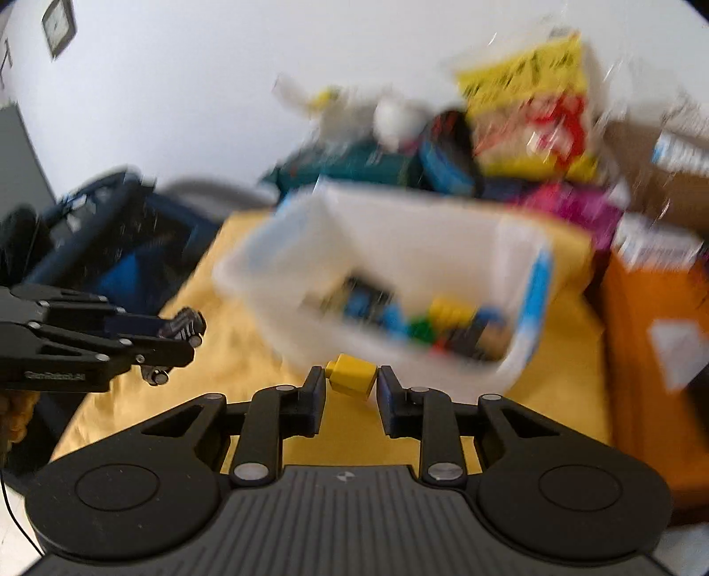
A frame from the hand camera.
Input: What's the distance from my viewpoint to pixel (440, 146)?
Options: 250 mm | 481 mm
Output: 481 mm
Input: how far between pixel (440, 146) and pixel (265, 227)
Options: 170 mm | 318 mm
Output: 318 mm
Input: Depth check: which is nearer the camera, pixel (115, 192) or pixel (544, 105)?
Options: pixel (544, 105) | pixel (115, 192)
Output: pixel (544, 105)
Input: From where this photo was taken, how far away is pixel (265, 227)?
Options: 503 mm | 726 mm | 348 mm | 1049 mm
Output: 348 mm
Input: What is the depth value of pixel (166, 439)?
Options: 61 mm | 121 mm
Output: 61 mm
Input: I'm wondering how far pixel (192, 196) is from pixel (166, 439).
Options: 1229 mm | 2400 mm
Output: 1229 mm
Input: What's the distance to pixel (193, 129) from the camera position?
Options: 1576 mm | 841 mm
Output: 841 mm
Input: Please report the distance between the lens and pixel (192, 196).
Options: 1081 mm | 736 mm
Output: 1081 mm
